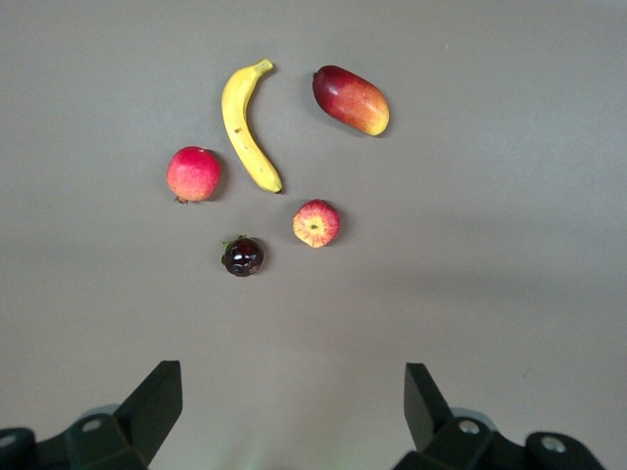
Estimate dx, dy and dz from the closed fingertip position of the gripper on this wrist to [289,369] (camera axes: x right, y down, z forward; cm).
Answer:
(-3.6, 16.0, 48.2)

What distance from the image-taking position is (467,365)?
62.3 centimetres

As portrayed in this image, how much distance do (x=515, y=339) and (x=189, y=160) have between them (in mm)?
576

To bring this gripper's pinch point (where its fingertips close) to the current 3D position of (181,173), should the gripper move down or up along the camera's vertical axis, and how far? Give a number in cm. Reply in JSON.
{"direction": "up", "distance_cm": 15.4}

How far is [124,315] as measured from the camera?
25.55 inches

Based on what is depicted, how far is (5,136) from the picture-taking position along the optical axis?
0.603 m

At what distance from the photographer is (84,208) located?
618mm

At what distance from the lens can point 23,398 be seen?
69.1cm

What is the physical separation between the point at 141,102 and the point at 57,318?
40.3 centimetres

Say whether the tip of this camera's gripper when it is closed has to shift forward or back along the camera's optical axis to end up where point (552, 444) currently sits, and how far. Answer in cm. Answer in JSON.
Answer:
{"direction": "back", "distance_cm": 7.0}

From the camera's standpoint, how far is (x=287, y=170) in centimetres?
58.7

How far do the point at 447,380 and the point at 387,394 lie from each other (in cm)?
10.2

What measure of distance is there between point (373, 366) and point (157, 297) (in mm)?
383

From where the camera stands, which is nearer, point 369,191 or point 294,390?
point 369,191

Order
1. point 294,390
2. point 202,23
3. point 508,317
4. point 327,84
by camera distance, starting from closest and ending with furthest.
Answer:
point 327,84
point 202,23
point 508,317
point 294,390

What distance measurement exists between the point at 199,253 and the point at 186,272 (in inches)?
1.61

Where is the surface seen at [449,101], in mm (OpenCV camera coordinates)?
(194, -202, 553)

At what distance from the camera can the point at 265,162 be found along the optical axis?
0.558 metres

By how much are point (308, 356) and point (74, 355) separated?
41.7cm

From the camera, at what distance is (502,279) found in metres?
0.594

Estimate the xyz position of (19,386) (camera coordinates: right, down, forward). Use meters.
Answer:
(-0.542, 0.268, 0.687)

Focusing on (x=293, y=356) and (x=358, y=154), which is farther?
(x=293, y=356)

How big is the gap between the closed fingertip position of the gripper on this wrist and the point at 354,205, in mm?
446

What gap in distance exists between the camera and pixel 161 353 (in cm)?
65.8

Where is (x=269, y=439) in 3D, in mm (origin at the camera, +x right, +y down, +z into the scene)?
(-83, 357, 674)

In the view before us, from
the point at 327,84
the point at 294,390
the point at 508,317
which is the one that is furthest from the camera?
the point at 294,390
